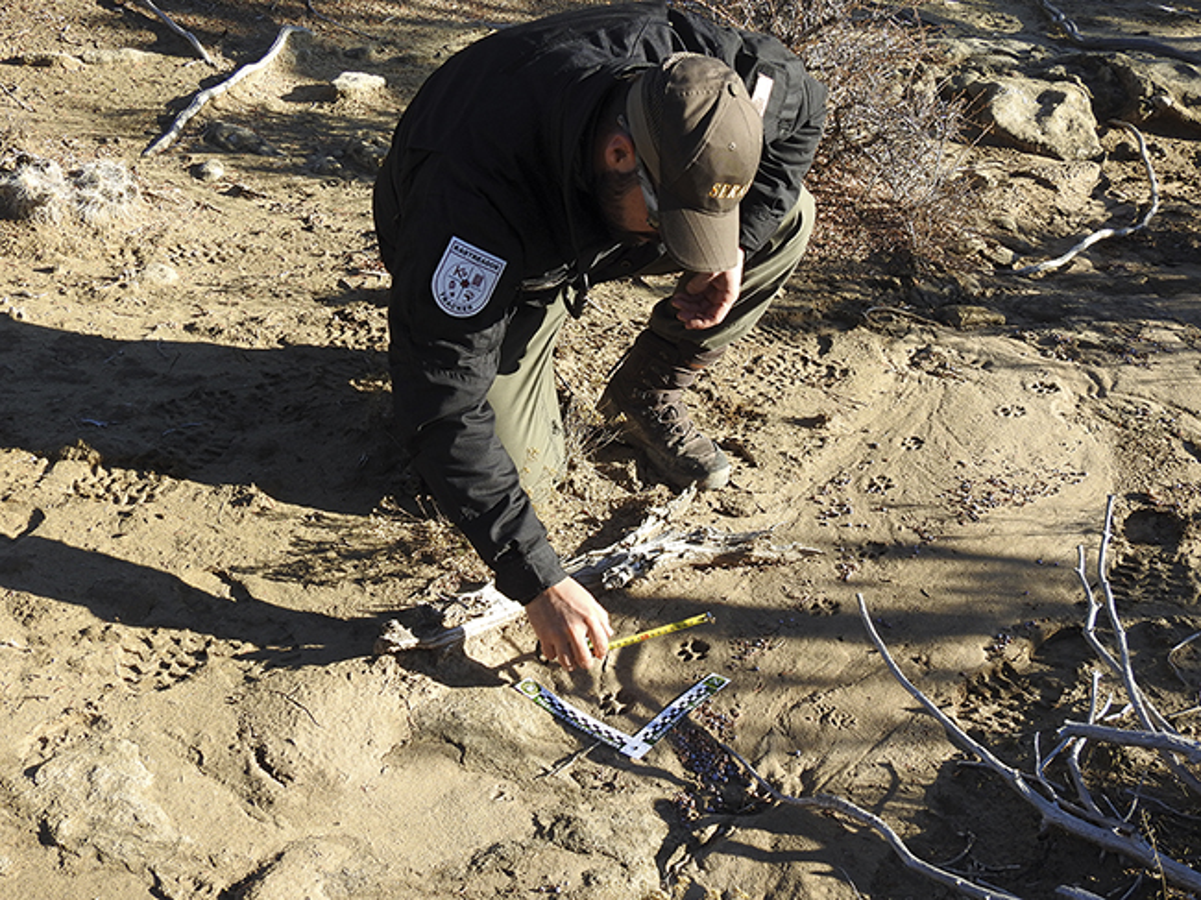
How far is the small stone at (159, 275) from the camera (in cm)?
415.2
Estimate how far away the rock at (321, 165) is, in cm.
528.5
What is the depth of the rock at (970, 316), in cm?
446.1
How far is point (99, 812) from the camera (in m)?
2.260
